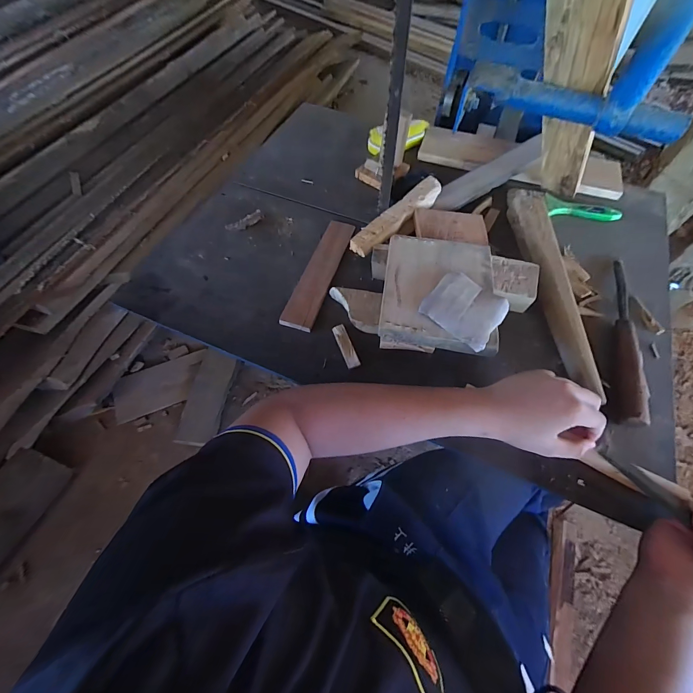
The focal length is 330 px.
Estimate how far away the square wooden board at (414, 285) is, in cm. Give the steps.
Endpoints: (443, 240), (430, 347)
Real size ≈ 14.8 cm
Size in the image = sqrt((443 - 430)^2 + (347 - 240)^2) = 108 px
Depth = focal length * real size / size in the image = 330 * 14.8 / 108 = 45.2 cm
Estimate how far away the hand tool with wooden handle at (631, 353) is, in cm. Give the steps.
Endpoints: (616, 260), (635, 424)
Real size ≈ 24.4 cm
Size in the image = sqrt((635 - 616)^2 + (424 - 260)^2) = 165 px
Depth = focal length * real size / size in the image = 330 * 24.4 / 165 = 48.8 cm
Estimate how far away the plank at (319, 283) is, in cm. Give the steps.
Endpoints: (345, 223), (292, 328)
Real size ≈ 19.1 cm
Size in the image = sqrt((345 - 292)^2 + (328 - 223)^2) = 118 px
Depth = focal length * real size / size in the image = 330 * 19.1 / 118 = 53.4 cm
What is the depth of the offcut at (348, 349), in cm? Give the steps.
Endpoints: (336, 325), (355, 368)
Real size ≈ 6.7 cm
Size in the image = sqrt((355 - 336)^2 + (368 - 325)^2) = 47 px
Depth = focal length * real size / size in the image = 330 * 6.7 / 47 = 47.0 cm
